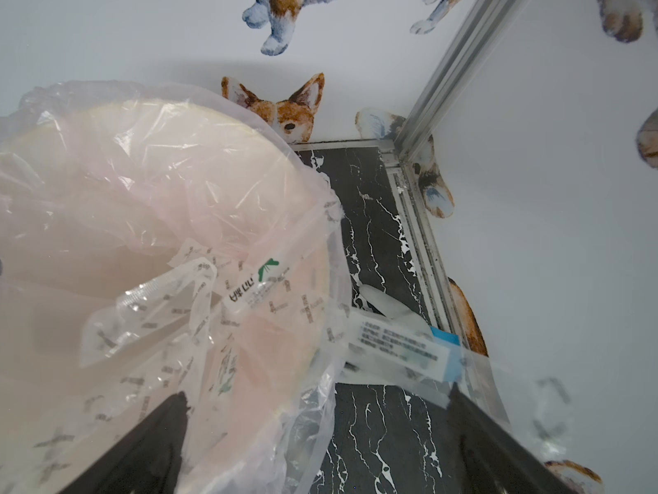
> Before grasping the packaging seen at x=250, y=295, does the gripper need to go left? Format: JSON
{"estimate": true}
> Before grasping the green leaf logo seen at x=268, y=268, does the gripper need to go left? Format: JSON
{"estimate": true}
> Which way, up or down in its own camera frame, should the end effector shift to point directly at the green leaf logo seen at x=268, y=268? Format: JSON
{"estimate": "up"}
